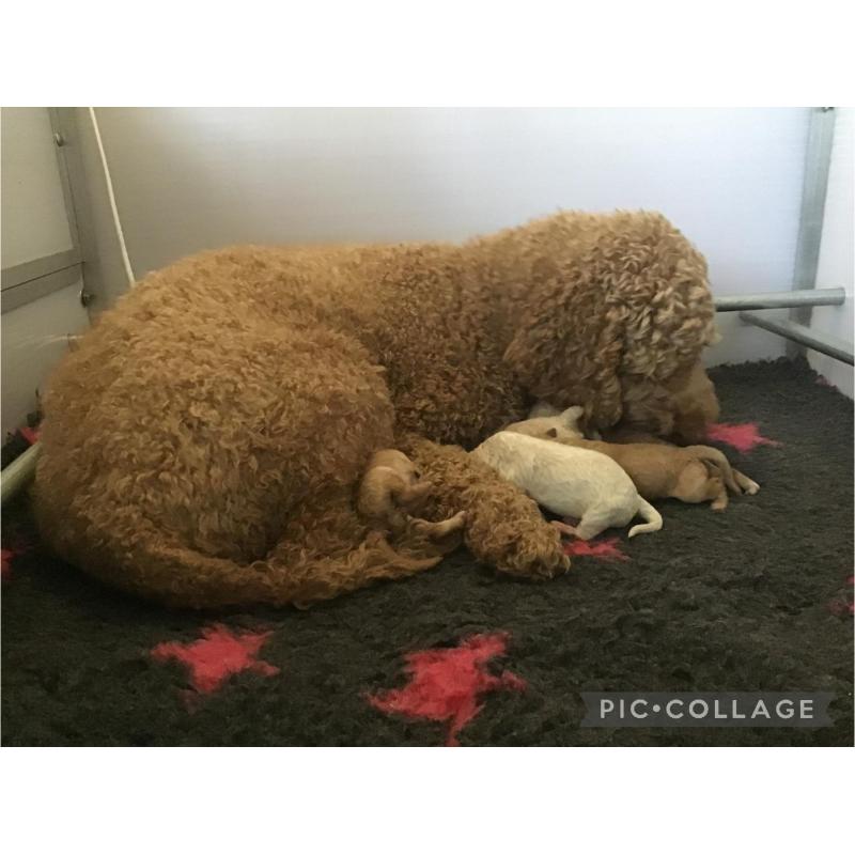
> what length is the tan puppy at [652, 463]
0.26 meters.
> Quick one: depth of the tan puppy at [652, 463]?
1.25 meters.
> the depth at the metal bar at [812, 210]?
1.52 meters.
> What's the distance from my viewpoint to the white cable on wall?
1.47 meters.
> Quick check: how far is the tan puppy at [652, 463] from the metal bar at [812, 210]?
0.48 meters.
